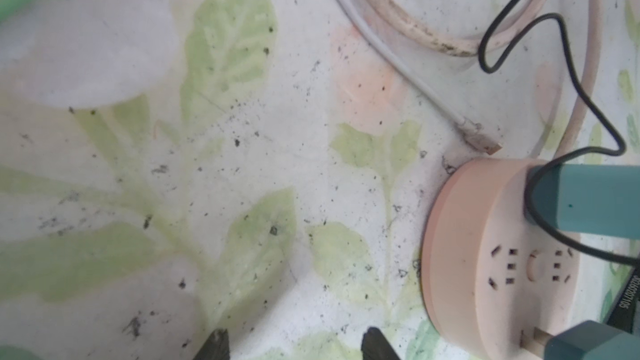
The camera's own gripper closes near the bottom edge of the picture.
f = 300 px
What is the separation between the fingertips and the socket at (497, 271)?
My estimate: 10.0 centimetres.
